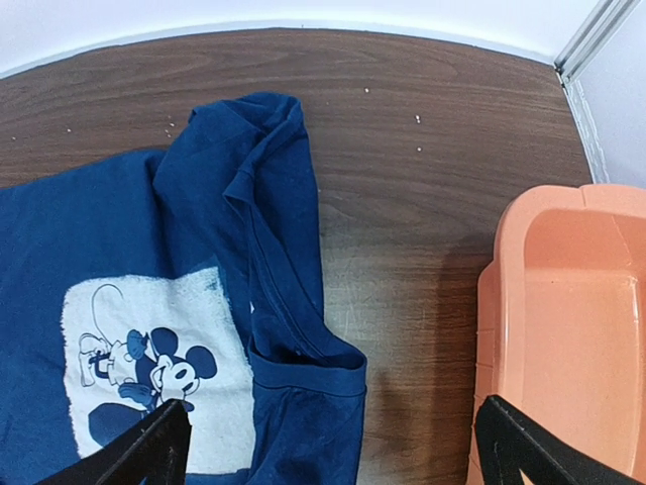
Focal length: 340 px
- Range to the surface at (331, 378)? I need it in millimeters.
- 232 millimeters
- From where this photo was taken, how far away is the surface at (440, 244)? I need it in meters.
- 0.282 meters
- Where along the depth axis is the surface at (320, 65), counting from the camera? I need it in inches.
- 13.1 inches
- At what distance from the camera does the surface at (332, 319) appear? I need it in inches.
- 10.3 inches
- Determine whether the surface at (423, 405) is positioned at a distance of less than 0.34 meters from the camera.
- yes
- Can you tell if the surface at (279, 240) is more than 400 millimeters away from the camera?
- no
